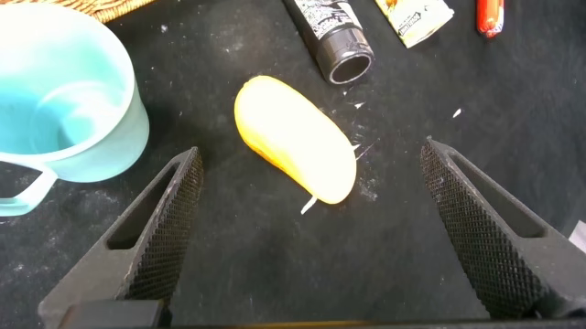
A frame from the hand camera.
Check if the mango at 295,137 is closer to camera than the spot at 441,276. -> Yes.
the depth at the mug at 63,100? In cm, please. Leave out the unit. -> 20.8
how far apart the mango at 295,137 and the spot at 441,276
In cm, please. Leave out the unit. -> 20.2
Is the spot at 304,207 at less than 40 cm from the camera? -> Yes.
How far is the spot at 32,264 from me, looking through this camera? In cm, please. Leave out the unit. -> 19.4
In this picture, how far from the camera is the spot at 174,80? In cm, please. Leave out the unit. -> 25.0
